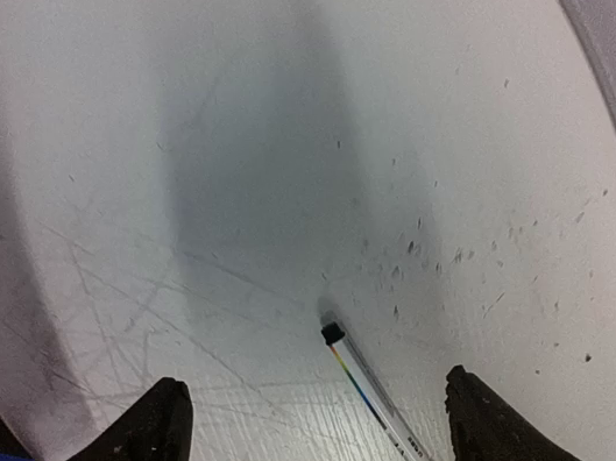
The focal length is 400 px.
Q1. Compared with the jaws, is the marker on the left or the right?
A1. Right

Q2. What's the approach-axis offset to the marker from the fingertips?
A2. 53 mm

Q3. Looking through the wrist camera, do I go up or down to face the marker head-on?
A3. Down

